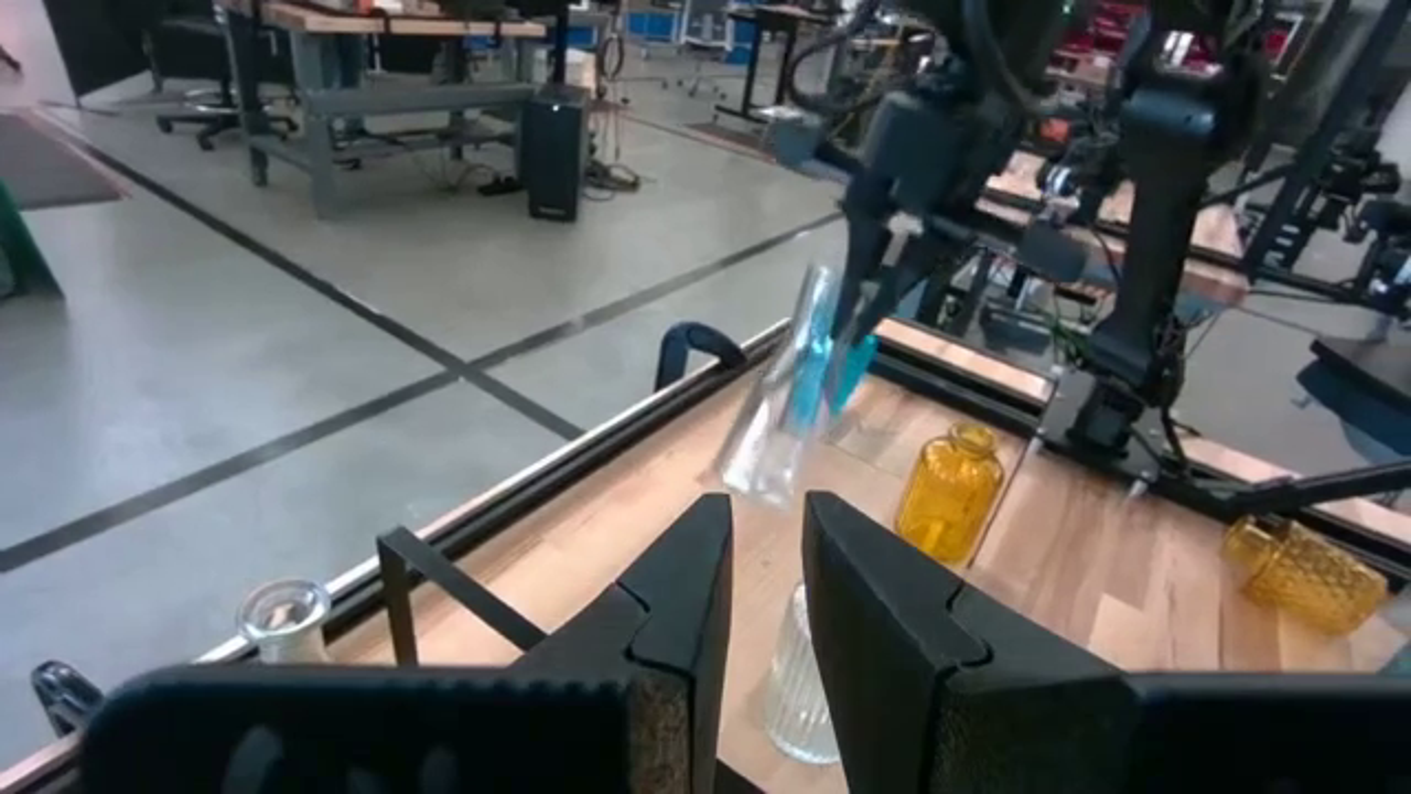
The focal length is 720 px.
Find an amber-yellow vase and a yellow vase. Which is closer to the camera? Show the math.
Amber-yellow vase: pixel (953, 488), depth ≈ 51.5 cm
Yellow vase: pixel (1310, 581), depth ≈ 59.2 cm
Comparison: 51.5 < 59.2
Answer: amber-yellow vase
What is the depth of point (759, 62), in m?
6.662
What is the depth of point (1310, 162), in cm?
149.0
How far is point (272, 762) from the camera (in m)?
0.035
